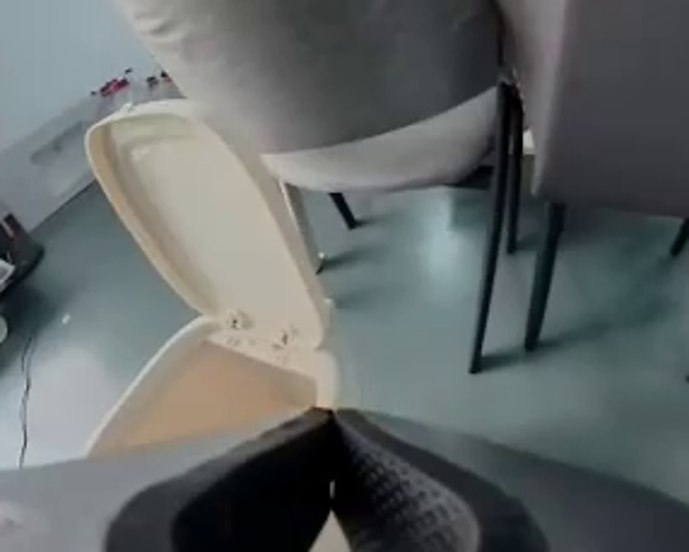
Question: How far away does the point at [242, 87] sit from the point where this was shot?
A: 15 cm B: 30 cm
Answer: B

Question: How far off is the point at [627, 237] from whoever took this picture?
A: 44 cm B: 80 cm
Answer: B

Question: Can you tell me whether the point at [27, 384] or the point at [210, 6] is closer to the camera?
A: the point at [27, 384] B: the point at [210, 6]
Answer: B

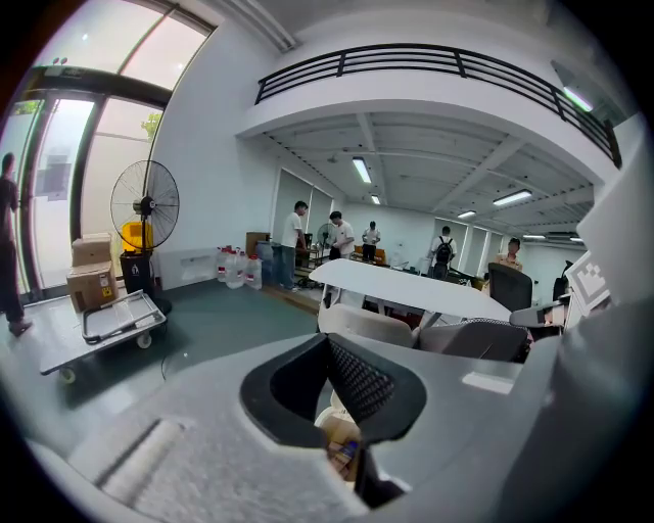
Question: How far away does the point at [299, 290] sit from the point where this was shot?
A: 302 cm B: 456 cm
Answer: A

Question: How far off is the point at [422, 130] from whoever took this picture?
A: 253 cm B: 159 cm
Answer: B

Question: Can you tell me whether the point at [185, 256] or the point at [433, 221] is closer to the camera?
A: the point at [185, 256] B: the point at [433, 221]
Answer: A

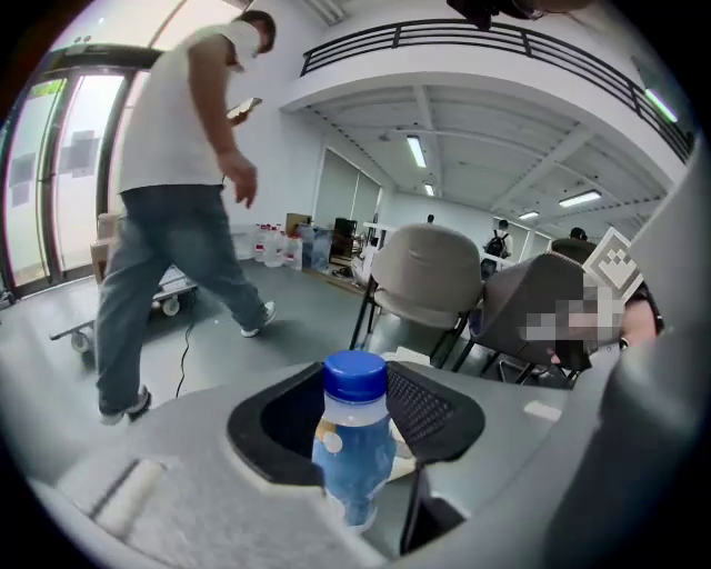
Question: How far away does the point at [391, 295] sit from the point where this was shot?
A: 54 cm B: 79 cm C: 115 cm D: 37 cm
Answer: B

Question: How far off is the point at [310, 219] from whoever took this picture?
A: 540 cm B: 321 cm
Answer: B

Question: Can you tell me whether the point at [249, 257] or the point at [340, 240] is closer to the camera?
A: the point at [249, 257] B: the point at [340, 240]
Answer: A

